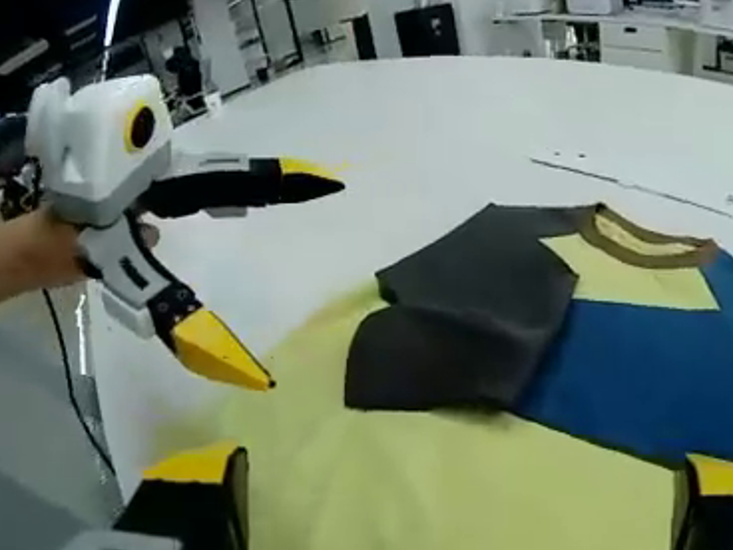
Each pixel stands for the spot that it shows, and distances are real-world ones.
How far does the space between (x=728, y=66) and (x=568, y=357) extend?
15.901ft

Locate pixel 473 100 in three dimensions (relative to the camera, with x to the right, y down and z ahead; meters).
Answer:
(0.200, -0.346, 0.759)

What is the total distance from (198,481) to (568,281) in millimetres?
293

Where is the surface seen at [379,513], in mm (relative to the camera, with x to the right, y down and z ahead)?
(2, 134, 211)

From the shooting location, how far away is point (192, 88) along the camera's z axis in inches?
174.17

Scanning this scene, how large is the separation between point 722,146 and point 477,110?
0.428m

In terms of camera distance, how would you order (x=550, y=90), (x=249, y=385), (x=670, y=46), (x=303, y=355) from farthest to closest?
(x=670, y=46) > (x=550, y=90) > (x=303, y=355) > (x=249, y=385)

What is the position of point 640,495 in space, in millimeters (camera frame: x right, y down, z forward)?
(137, 120, 164)

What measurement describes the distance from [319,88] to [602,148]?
103.1 centimetres

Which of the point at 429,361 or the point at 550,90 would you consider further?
the point at 550,90

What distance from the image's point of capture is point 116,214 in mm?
200

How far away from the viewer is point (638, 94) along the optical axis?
2.030 ft

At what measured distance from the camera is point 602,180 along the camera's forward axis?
1.351ft

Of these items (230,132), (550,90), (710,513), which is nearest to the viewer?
(710,513)

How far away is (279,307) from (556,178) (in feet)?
1.101

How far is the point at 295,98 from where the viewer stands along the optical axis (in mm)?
1230

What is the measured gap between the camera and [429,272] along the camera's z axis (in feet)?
1.162

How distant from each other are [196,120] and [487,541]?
5.677ft

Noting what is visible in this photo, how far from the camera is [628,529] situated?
0.503 ft

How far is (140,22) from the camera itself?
4.777m

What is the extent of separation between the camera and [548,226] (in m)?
0.365

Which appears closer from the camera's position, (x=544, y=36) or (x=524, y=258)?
(x=524, y=258)

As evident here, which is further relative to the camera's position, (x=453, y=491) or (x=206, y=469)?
(x=453, y=491)
